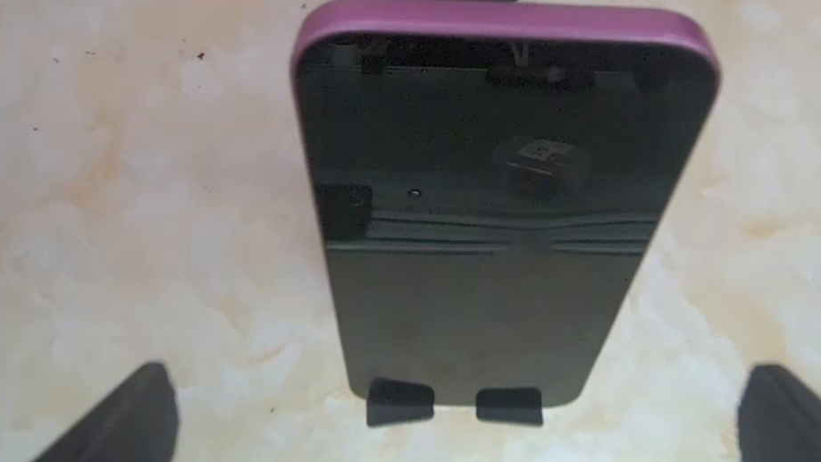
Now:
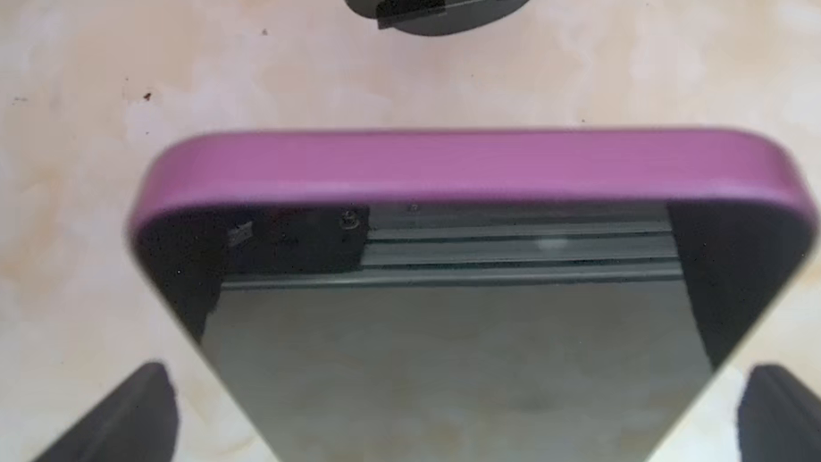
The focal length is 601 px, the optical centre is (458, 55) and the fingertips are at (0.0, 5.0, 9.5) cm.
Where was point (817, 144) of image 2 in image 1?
[772, 123]
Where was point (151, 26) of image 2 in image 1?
out of view
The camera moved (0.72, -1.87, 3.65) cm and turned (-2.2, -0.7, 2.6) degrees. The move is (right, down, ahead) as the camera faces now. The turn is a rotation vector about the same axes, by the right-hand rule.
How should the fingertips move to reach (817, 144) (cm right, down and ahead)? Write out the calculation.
Same point in image 1: (772, 123)
Lens distortion: small
With the camera's turn undone = (772, 123) rotated by (2.2, 0.7, -2.6) degrees = (783, 86)
Shift in y = 86 - 144 = -58 px
Pixels from centre = 86 - 55 = 31 px
Depth = (focal length * move down - pixels from centre * move ahead) / shift = (601 * (-1.87) - 31 * 3.65) / (-58) = (-1123.87 - 113.15) / (-58) = -1237.02 / (-58) = 21.3 cm
Right of the camera ≈ 12.8 cm
Down from the camera ≈ 2.9 cm
Offset = (right, down, depth) - fingertips = (12.8, 2.9, 21.3) - (0.0, 5.0, 9.5) = (12.8, -2.1, 11.8) cm
Would closing now pinch that exact spot? no
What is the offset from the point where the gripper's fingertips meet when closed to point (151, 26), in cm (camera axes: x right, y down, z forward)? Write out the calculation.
Same point in image 1: out of view, so can't triangulate
Depth by eye ≈ 22.3 cm
Right of the camera = (x - centre x) * depth / focal length = (151 - 458) * 22.3 / 601 = -11.4 cm
Down from the camera = (y - centre y) * depth / focal length = (26 - 55) * 22.3 / 601 = -1.1 cm
Offset = (right, down, depth) - fingertips = (-11.4, -1.1, 22.3) - (0.0, 5.0, 9.5) = (-11.4, -6.1, 12.8) cm
Would closing now pinch that exact spot? no
